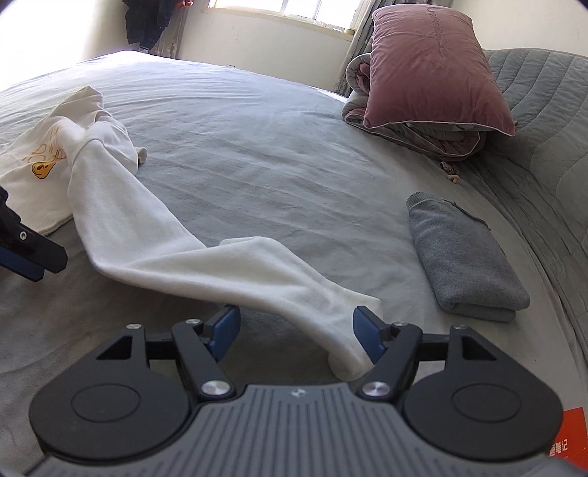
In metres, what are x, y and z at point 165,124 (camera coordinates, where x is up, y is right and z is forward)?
(0.222, -0.243, 0.432)

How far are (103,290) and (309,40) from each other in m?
2.459

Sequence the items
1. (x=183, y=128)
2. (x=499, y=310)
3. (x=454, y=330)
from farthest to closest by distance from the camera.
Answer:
(x=183, y=128) → (x=499, y=310) → (x=454, y=330)

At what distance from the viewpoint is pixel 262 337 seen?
0.186 metres

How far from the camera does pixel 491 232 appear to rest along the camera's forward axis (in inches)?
17.63

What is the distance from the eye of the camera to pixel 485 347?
2.66 inches

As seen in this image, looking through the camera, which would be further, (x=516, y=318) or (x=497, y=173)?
(x=497, y=173)

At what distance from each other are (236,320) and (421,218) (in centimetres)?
31.3

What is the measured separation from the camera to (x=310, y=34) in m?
1.832

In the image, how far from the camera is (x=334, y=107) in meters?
0.930

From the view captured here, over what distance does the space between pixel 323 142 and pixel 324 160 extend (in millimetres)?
98

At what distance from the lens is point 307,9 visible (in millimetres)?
1779

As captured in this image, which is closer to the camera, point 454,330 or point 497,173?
point 454,330

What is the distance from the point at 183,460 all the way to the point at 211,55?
2.754 m

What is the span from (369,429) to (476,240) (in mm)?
352

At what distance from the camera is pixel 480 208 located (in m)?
0.530

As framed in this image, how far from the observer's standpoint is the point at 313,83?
2.078 metres

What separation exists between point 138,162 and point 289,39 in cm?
227.6

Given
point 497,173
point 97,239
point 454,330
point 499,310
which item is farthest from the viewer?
point 497,173

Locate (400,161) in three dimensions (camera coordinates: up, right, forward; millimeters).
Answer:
(196, 247, 601)

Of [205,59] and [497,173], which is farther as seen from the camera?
[205,59]

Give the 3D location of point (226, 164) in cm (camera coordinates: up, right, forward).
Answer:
(11.2, -9.9, 36.7)

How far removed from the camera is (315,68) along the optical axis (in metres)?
1.997
